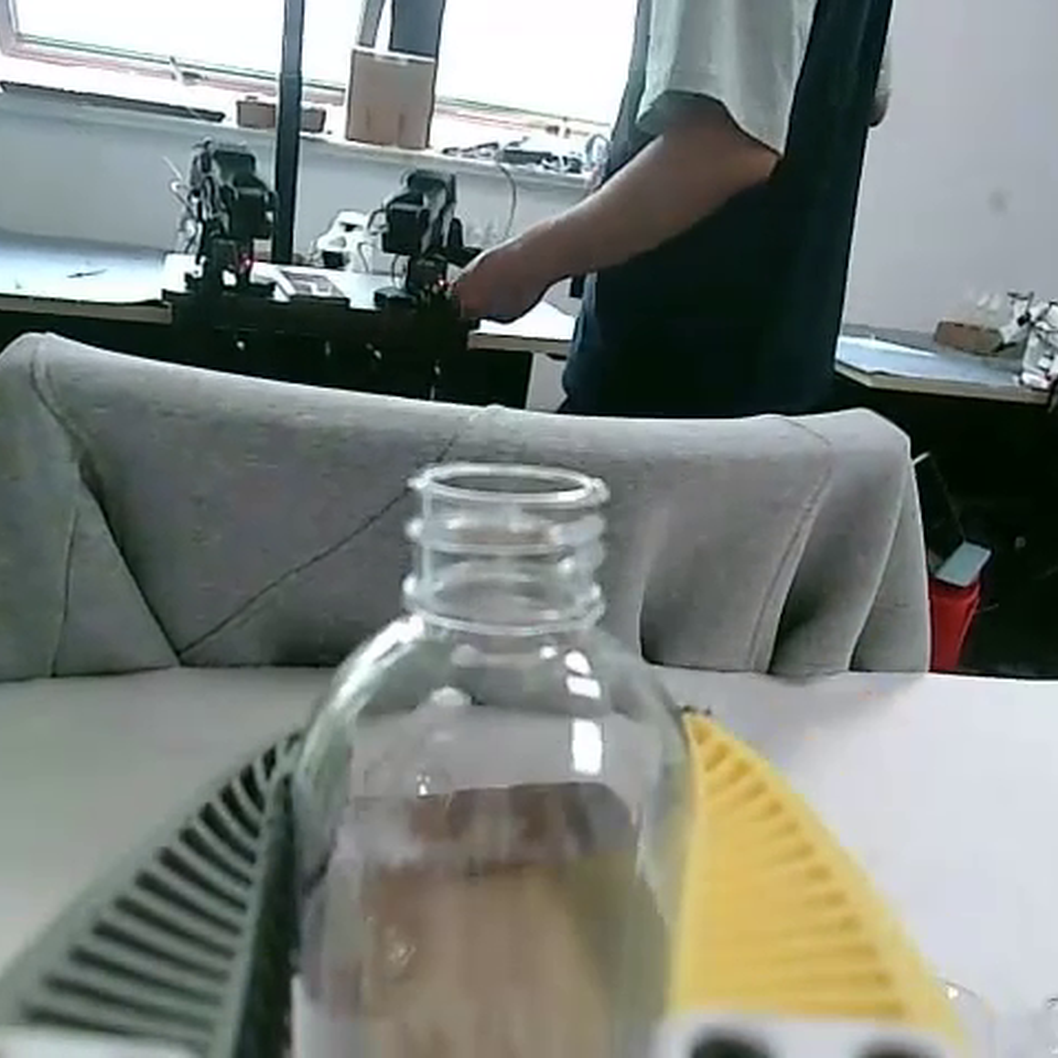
| farther from lens, the grey cloth or the box at (391, 98) | box |
| the box at (391, 98) width (real) (cm) | 21 |
